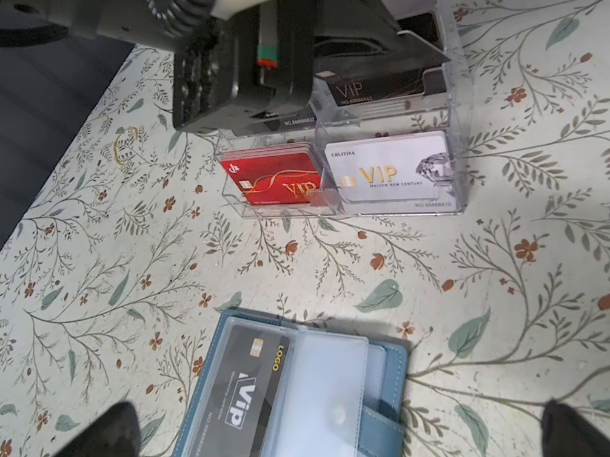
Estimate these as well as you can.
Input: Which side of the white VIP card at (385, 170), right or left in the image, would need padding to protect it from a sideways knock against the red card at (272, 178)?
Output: left
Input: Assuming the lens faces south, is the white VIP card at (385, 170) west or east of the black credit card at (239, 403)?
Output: west
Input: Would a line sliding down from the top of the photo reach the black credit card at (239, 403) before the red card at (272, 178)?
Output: no
